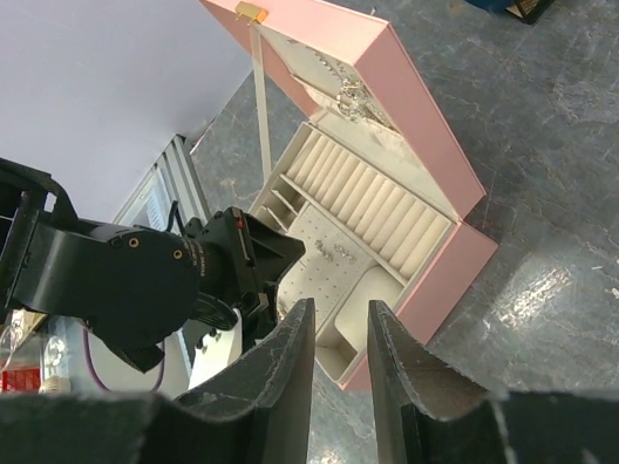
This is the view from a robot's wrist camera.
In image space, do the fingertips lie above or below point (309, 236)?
Below.

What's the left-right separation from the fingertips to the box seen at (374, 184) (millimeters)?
29 mm to the right.

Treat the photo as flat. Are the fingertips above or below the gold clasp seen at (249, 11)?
Below.

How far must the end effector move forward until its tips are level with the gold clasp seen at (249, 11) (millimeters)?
Around 220 mm.

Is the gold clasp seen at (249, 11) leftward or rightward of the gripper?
Left.

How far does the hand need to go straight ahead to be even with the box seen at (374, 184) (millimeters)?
Around 240 mm.

